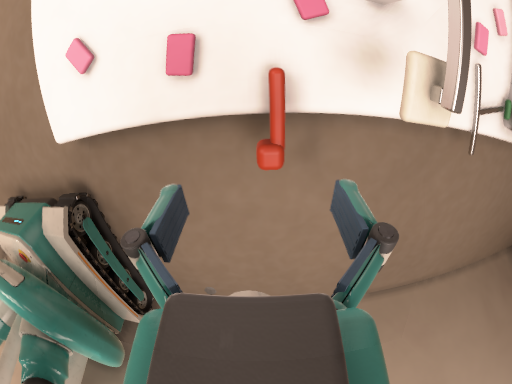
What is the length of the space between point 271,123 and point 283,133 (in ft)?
0.069

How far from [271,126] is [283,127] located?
0.62 inches

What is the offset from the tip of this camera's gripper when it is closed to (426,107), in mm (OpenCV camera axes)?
(158, -82, 10)

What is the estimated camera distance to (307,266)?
599mm

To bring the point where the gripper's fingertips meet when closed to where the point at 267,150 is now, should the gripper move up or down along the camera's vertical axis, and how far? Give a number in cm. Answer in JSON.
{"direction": "up", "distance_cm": 5.8}

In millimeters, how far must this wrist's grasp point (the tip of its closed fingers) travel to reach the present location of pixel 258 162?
163

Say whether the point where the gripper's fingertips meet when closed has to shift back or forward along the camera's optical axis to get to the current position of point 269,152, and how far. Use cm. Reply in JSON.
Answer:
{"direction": "forward", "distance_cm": 14.3}

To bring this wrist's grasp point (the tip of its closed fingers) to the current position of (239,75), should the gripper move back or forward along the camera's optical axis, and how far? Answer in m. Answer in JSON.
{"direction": "forward", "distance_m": 0.124}

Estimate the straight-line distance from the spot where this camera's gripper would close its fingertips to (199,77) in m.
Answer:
0.217

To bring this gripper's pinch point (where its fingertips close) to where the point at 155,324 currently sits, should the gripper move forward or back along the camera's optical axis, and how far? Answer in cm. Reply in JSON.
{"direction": "back", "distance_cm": 8.9}

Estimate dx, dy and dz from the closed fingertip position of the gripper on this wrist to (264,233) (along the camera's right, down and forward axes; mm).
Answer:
(19, 98, 379)

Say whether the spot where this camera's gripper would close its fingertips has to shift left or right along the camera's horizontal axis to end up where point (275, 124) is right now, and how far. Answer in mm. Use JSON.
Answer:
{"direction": "right", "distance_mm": 23}

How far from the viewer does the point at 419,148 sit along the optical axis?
0.372m

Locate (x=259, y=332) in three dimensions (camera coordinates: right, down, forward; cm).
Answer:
(0.1, 2.2, 2.9)

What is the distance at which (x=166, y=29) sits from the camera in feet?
0.708

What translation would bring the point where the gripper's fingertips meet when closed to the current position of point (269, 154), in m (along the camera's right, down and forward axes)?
(0.016, -0.052, 0.144)

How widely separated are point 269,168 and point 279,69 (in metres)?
0.132

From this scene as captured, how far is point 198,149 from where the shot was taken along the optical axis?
1.277 ft

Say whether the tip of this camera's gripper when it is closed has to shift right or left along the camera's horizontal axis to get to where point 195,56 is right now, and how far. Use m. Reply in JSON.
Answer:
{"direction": "left", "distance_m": 0.083}

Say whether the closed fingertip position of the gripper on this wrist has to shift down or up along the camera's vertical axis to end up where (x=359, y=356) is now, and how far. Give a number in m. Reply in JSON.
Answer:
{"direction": "down", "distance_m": 0.037}
